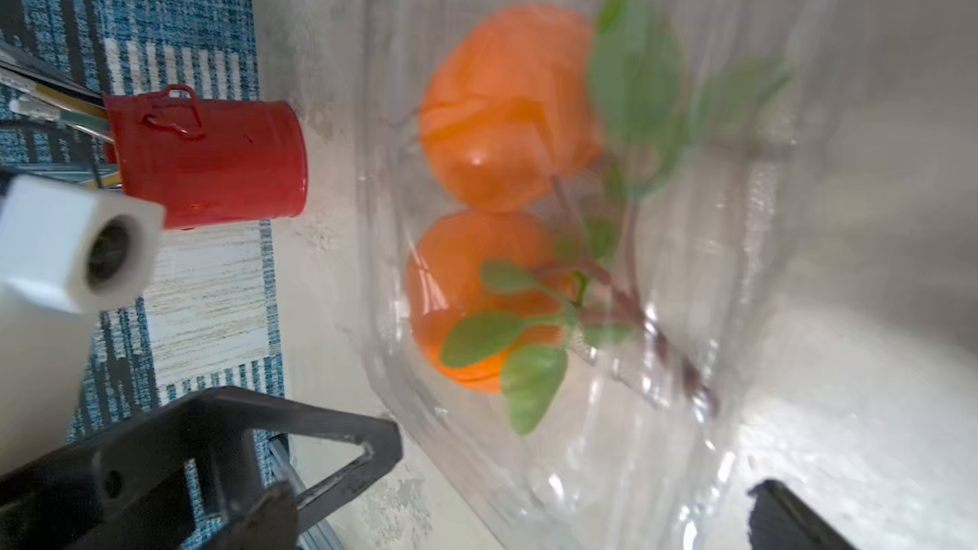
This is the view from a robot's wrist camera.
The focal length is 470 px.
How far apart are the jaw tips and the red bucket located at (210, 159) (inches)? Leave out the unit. 14
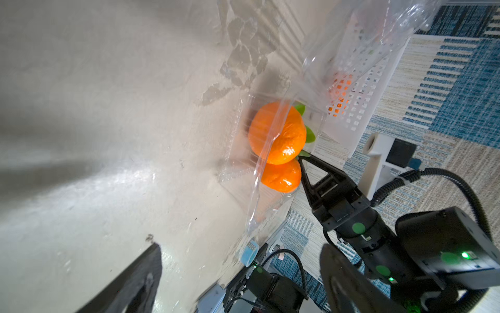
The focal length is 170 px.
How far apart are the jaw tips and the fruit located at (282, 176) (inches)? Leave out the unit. 5
